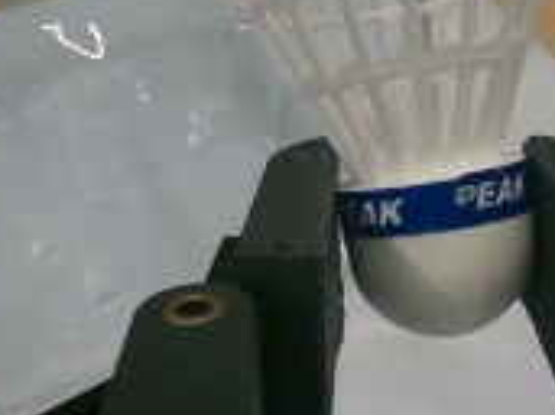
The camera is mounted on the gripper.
[request] Would you say the point at column 11, row 296 or the white plastic shuttlecock located at column 410, row 21 is farther from the camera?
(a) the white plastic shuttlecock located at column 410, row 21
(b) the point at column 11, row 296
[reply] b
[request] Find the distance between the point at column 527, row 342 and the camera.
(a) 11.0 in
(b) 5.4 in
[reply] a
[request] What is the distance between the camera and the point at column 274, row 257?
(a) 3.1 in
(b) 4.5 in
[reply] a
